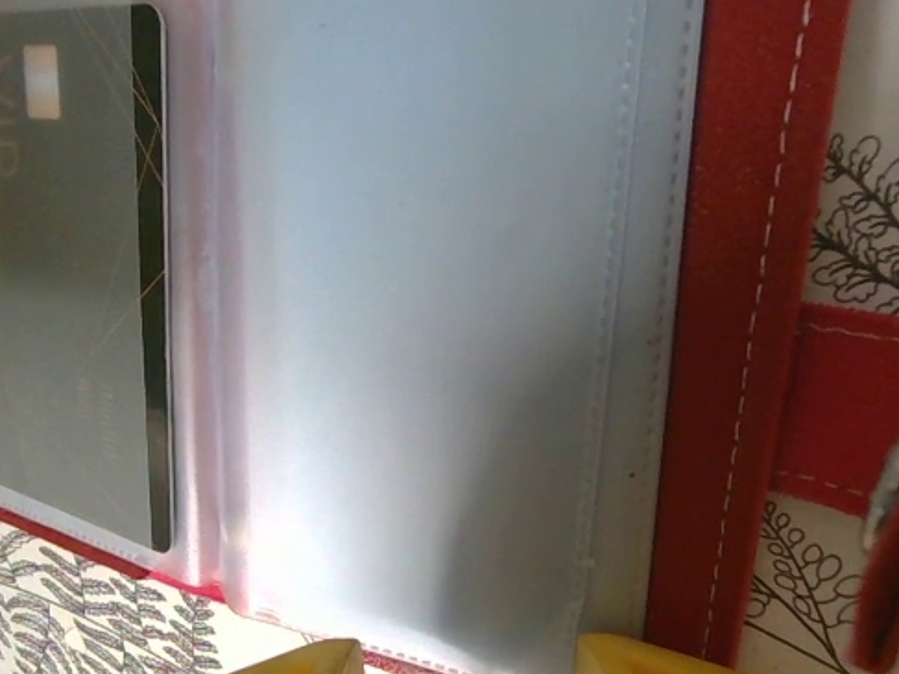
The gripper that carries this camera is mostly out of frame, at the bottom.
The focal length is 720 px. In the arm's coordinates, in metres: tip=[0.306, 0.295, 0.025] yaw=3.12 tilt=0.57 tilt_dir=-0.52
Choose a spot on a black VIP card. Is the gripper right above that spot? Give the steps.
Black VIP card: pixel (56, 91)
Spot straight below the gripper: (505, 634)
Error right in the image ≈ -0.073 m
Error up in the image ≈ 0.079 m
Image right, in the arm's axes = (cos(yaw), sin(yaw)) = (cos(3.12), sin(3.12)) = (-1.000, 0.022)
Image up, in the arm's axes = (-sin(yaw), cos(yaw)) = (-0.022, -1.000)
Move = error right × image right + error up × image up = -0.073 × (-1.000, 0.022) + 0.079 × (-0.022, -1.000) = (0.071, -0.081) m
New position = tip + move = (0.306, 0.295) + (0.071, -0.081) = (0.377, 0.214) m
Distance to move = √(0.071² + (-0.081)²) = 0.108 m
Lined up (within 0.02 m)? 0.108 ≥ 0.02, so no
